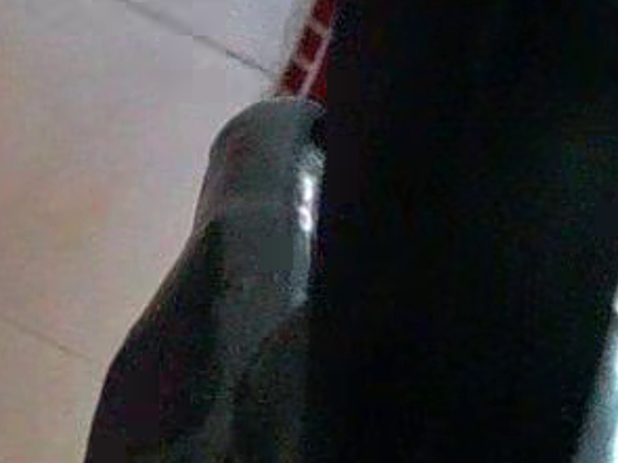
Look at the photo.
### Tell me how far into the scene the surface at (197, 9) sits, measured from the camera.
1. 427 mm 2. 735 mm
1

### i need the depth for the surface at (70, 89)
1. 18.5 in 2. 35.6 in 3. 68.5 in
1

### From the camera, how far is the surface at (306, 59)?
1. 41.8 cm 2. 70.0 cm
1

